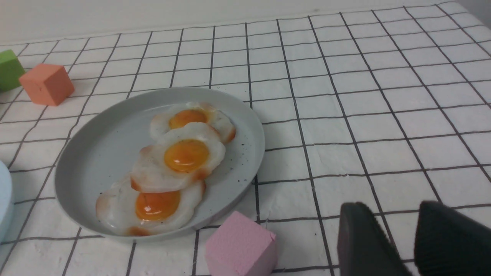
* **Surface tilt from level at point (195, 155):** 9 degrees
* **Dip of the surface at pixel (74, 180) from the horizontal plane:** 38 degrees
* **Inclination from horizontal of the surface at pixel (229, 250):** 4 degrees
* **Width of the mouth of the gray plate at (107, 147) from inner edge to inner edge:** 6.6 in
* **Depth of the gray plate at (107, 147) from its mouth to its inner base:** 0.7 in
